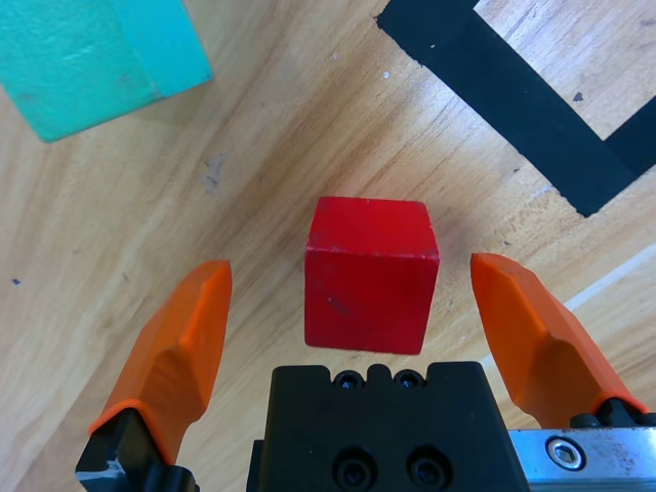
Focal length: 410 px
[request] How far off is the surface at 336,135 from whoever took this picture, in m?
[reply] 0.142 meters
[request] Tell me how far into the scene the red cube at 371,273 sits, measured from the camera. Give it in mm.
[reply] 121 millimeters
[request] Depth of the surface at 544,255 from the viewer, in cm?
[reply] 15.7 centimeters
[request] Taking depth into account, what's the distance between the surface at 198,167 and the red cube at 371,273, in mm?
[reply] 80 millimeters
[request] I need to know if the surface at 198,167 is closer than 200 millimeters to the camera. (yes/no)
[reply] Yes
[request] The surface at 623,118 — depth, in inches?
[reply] 5.1 inches
